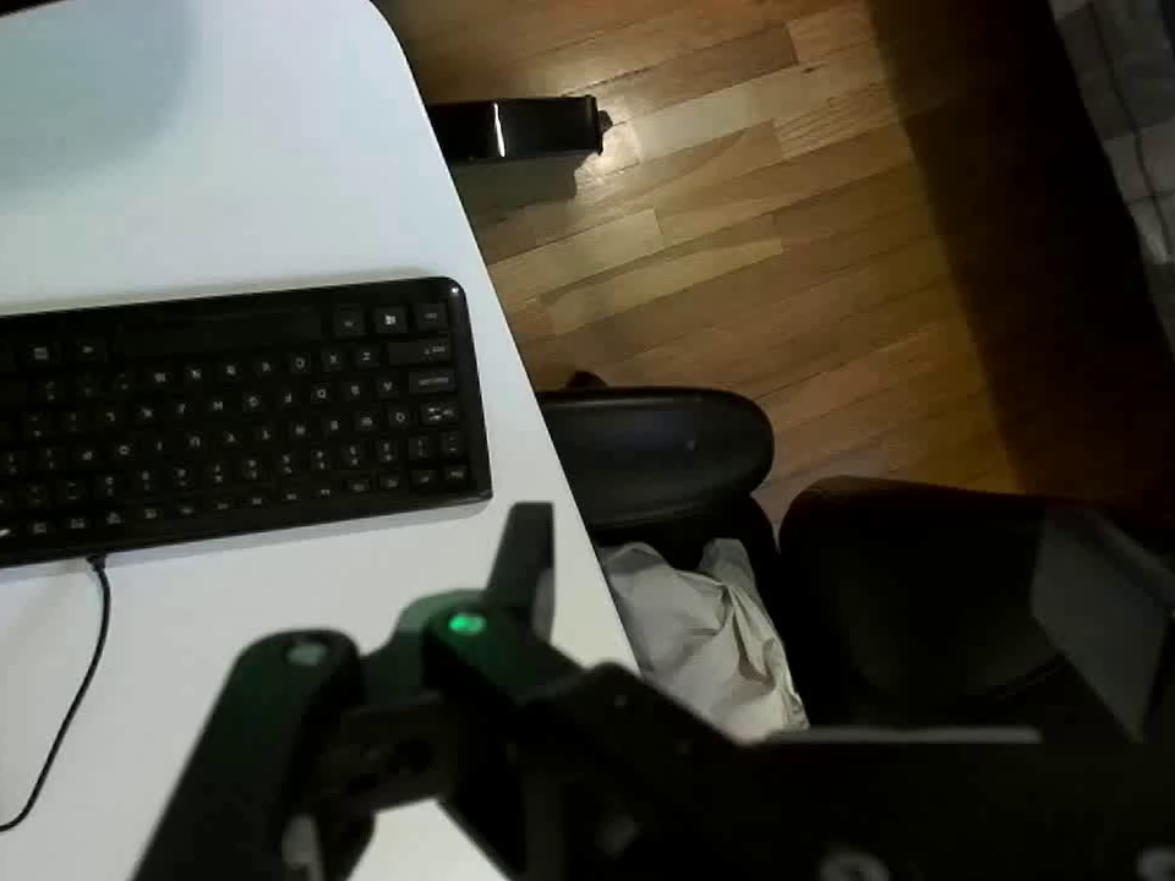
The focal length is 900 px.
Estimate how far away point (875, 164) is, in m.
1.36
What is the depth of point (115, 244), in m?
0.52
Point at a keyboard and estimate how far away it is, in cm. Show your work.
Pixel: (56, 436)
Endpoints: (130, 305), (162, 544)
Apparent size = √((162 − 130)² + (544 − 305)²) = 241 px
Real size ≈ 13.7 cm
Distance from the camera = focal length × real size / apparent size = 900 × 13.7 / 241 = 51.2 cm
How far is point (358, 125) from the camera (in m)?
0.54
